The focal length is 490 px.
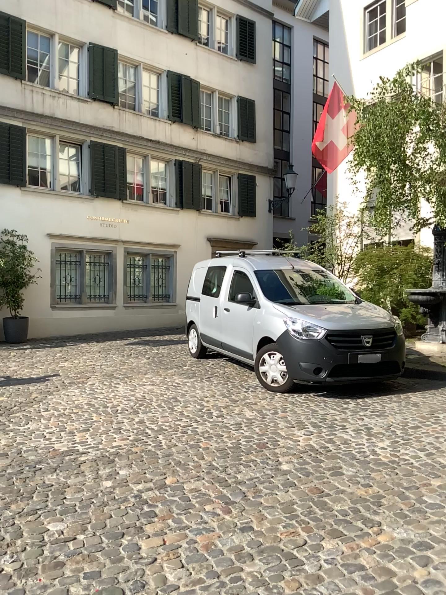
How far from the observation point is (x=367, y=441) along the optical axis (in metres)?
4.04

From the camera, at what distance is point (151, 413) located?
4.98 m

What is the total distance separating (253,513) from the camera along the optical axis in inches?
114

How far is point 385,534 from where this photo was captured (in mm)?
2645

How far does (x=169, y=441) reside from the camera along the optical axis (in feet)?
13.7

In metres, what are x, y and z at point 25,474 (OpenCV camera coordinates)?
(-1.43, 1.29, 3.57)

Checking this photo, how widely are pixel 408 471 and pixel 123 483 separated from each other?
1.97 metres

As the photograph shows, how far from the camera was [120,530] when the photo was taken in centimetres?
278

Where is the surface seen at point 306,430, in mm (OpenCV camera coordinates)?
(737, 1195, 4402)

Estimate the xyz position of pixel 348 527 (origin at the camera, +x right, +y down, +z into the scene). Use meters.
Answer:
(0.69, 1.28, 2.72)

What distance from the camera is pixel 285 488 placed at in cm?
323

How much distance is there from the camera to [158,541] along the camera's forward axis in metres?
2.65

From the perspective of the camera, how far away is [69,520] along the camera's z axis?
2898mm

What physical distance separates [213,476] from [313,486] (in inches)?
27.2
